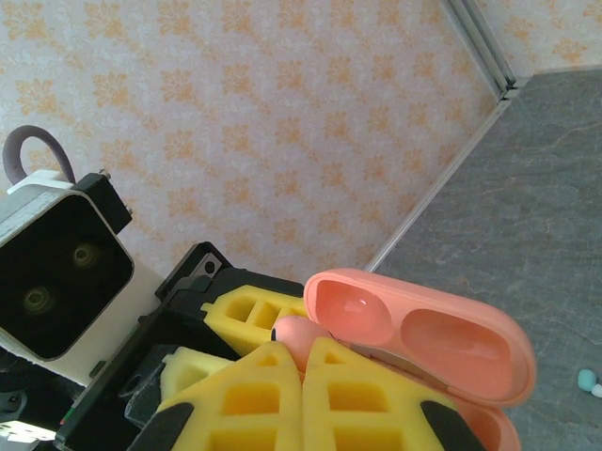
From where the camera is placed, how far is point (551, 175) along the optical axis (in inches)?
21.92

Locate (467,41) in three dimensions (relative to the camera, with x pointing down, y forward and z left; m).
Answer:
(-0.365, 0.736, -0.329)

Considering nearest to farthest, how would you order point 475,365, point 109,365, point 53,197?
point 475,365, point 53,197, point 109,365

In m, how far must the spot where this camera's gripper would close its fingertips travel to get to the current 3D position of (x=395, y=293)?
0.028

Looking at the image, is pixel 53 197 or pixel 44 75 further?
pixel 44 75

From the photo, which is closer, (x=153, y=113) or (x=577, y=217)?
(x=577, y=217)

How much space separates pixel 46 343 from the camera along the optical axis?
111 mm

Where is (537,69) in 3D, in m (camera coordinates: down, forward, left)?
(-0.301, 0.715, -0.457)

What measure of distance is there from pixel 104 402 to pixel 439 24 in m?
0.810

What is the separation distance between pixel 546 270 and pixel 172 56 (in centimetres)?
61.3

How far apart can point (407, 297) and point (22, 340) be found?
10.9cm

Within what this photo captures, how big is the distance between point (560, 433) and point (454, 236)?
0.314 m

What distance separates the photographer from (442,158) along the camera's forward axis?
2.643 ft

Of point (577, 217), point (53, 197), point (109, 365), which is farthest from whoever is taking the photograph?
point (577, 217)

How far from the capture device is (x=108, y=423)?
0.121 metres

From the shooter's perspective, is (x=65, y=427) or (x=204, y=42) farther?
(x=204, y=42)

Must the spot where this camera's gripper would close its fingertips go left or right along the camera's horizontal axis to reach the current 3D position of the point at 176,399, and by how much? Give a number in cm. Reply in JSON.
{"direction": "left", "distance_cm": 2.3}

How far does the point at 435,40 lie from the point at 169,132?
538mm

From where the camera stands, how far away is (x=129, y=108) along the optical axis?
1.825 feet

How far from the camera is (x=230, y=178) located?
0.645 m

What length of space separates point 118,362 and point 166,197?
0.520 m

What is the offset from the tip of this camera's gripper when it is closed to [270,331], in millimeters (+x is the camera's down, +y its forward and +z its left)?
(2, 32, 12)

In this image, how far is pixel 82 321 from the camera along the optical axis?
0.120 meters

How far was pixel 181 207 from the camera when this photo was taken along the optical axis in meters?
0.627

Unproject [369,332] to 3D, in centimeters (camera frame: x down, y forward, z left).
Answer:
(3.0, 9.9, -1.7)

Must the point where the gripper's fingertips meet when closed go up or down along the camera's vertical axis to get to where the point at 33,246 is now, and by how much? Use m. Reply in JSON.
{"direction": "up", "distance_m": 0.028}

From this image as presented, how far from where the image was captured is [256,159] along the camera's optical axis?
0.652 meters
